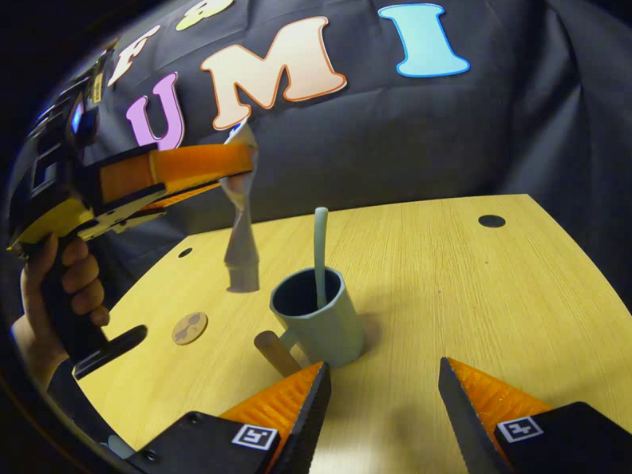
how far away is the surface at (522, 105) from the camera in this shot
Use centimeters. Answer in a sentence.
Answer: Seen from the camera, the surface at (522, 105) lies at a depth of 39.0 centimeters.
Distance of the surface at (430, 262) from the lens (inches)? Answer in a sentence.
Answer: Relative to the camera, the surface at (430, 262) sits at a depth of 14.6 inches.
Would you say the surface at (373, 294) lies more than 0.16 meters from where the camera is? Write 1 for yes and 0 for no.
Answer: 1
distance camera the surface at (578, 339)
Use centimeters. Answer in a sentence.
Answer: The distance from the camera to the surface at (578, 339) is 14.4 centimeters.
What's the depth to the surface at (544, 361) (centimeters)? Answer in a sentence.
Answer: The z-distance from the camera to the surface at (544, 361) is 14.9 centimeters.
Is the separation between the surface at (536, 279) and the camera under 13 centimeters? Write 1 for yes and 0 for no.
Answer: 0
